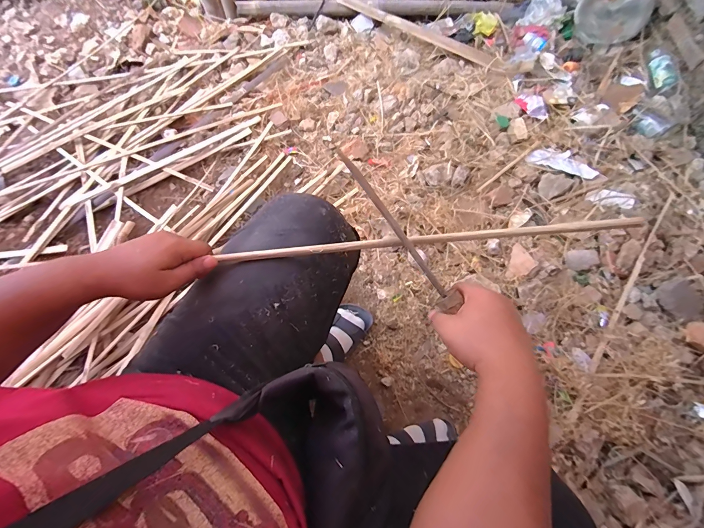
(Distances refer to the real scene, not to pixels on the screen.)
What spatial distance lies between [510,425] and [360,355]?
519mm

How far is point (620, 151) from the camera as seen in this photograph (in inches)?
37.24

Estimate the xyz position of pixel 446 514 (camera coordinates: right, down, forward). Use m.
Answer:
(0.079, 0.210, 0.270)

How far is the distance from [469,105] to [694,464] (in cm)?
102.6

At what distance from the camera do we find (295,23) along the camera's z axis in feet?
3.753

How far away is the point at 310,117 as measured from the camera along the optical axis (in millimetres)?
1055

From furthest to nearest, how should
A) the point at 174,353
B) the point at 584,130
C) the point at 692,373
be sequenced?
1. the point at 584,130
2. the point at 692,373
3. the point at 174,353

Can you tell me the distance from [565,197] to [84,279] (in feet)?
3.389

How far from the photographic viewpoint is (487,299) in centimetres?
34.7

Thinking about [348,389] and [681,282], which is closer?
[348,389]

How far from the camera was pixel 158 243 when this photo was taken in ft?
1.225

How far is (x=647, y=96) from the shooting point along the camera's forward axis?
998 mm

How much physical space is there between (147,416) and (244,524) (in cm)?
11.9

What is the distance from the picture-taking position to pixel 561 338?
29.20 inches

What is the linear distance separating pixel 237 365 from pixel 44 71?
1377 mm

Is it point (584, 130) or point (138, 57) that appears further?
point (138, 57)

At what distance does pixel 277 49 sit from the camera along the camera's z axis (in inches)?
44.08

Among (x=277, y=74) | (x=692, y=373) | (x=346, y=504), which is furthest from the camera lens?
(x=277, y=74)

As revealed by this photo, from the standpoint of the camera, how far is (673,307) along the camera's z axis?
73.1 centimetres

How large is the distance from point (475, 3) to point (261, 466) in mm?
1545

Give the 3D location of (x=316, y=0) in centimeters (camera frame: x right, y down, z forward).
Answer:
(-12.7, -93.3, 114.1)

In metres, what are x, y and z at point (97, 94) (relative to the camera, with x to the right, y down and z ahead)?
(-0.850, -0.564, 1.074)

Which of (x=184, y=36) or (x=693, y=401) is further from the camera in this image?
(x=184, y=36)
